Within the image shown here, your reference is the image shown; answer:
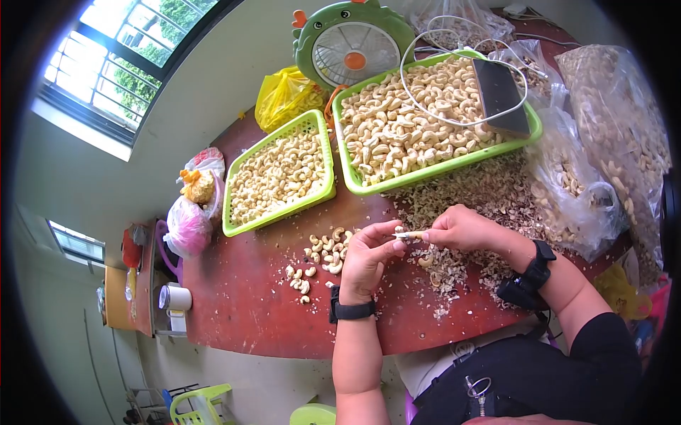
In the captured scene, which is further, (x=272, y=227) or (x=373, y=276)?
(x=272, y=227)

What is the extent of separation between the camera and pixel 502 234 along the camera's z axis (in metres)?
0.229

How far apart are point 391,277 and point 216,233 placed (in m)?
0.600

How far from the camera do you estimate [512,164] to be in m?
0.275

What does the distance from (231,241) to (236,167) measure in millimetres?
223

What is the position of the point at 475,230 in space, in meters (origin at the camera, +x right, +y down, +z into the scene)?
(0.165, 0.010, 0.244)

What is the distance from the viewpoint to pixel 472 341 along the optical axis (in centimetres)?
31.6

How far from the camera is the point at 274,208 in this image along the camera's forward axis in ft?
1.494

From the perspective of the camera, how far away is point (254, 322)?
1.586 feet

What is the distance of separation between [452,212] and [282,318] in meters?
0.409

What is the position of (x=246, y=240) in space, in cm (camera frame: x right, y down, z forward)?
(-28.1, 4.9, 56.5)

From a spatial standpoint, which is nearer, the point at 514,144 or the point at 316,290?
the point at 514,144

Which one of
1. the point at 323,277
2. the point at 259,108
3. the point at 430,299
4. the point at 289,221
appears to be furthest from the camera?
the point at 259,108

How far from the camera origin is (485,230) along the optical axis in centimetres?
23.9

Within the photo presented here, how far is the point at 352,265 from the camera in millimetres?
310

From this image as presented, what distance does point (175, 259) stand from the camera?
1.307 metres

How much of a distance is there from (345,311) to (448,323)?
0.171m

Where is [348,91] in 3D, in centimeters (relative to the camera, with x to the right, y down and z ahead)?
(0.4, -28.1, 40.6)

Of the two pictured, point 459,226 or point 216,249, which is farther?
point 216,249

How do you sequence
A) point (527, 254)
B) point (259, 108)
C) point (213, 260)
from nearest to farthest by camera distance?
point (527, 254), point (259, 108), point (213, 260)

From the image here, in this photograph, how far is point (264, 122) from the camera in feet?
1.801

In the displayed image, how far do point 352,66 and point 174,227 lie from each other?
0.664m

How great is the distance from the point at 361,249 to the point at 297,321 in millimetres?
242
